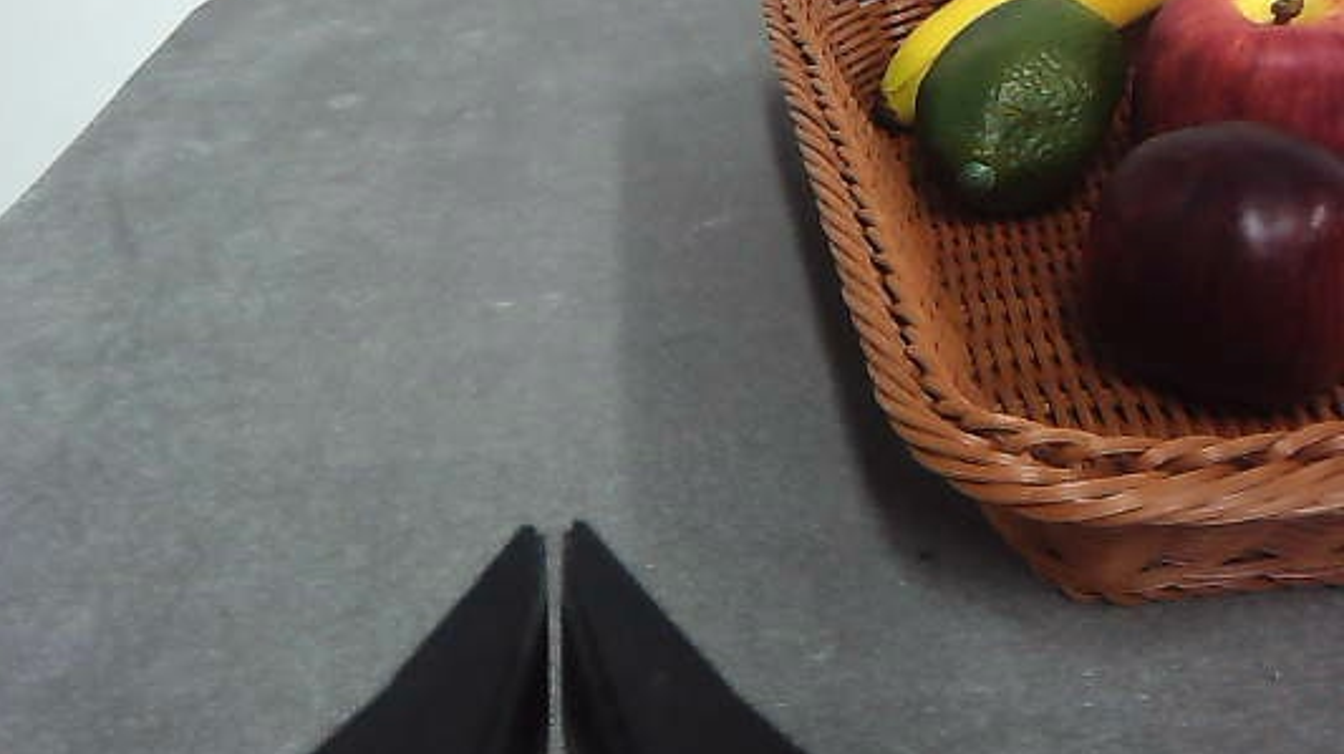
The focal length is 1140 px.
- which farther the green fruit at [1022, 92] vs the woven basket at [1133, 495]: green fruit
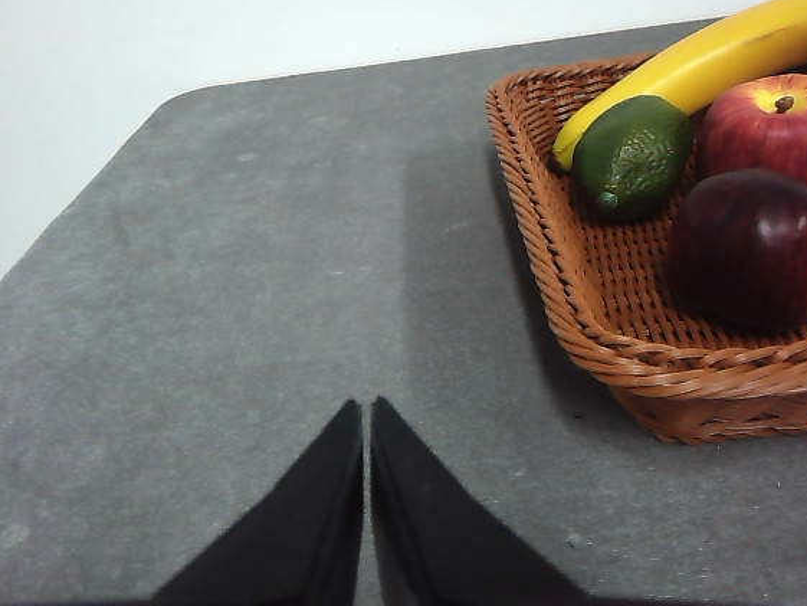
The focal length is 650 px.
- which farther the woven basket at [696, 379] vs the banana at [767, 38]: banana
